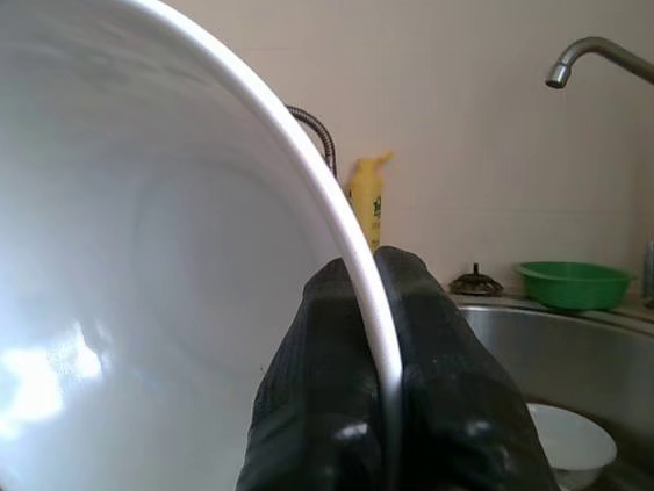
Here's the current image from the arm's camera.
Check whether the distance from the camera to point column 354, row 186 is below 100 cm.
yes
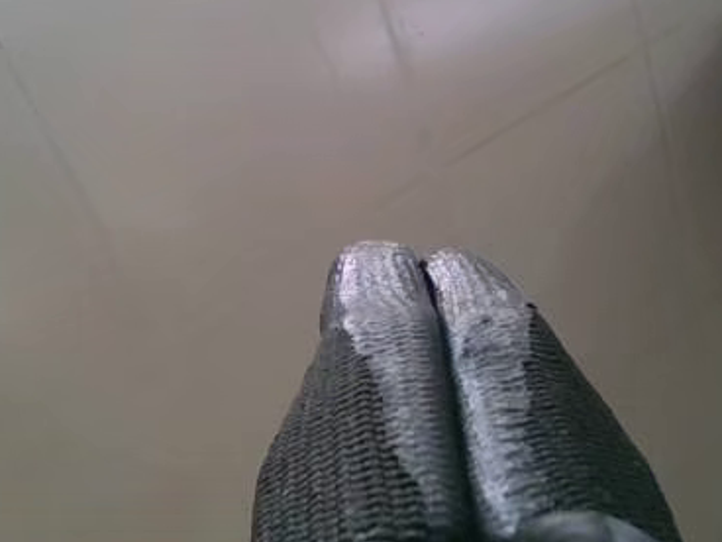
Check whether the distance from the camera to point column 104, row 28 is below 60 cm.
yes
